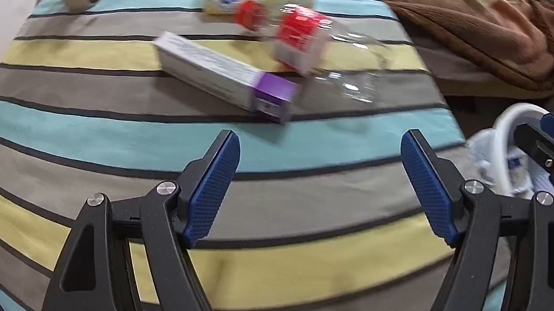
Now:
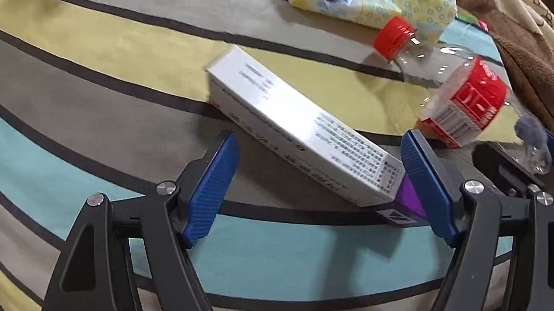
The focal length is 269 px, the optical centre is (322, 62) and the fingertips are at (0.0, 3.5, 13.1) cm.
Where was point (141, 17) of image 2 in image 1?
[118, 37]
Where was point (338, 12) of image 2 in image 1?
[233, 9]
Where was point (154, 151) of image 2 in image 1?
[129, 98]
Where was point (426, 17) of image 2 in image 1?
out of view
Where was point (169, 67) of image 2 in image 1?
[137, 58]
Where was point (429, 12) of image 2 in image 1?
out of view
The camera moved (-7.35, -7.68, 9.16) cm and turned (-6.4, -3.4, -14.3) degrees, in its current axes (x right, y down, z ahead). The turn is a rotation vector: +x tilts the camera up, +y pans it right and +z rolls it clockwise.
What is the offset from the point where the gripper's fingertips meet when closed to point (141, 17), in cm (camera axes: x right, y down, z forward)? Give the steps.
Match in image 1: (118, 37)
Lens distortion: too large to triangulate
Depth ≈ 14.8 cm
Right of the camera ≈ -12.1 cm
Down from the camera ≈ -3.0 cm
Offset = (right, down, depth) − fingertips = (-12.1, -3.0, 14.8) − (0.0, 3.5, 13.1) = (-12.1, -6.5, 1.7) cm
Between the fingers? no
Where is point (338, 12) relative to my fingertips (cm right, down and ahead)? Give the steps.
Match in image 1: (233, 9)
Lens distortion: too large to triangulate
Depth ≈ 19.1 cm
Right of the camera = (x − centre x) × depth / focal length = (338 − 322) × 19.1 / 269 = 1.1 cm
Down from the camera = (y − centre y) × depth / focal length = (12 − 62) × 19.1 / 269 = -3.6 cm
Offset = (right, down, depth) − fingertips = (1.1, -3.6, 19.1) − (0.0, 3.5, 13.1) = (1.1, -7.1, 6.0) cm
Between the fingers? no
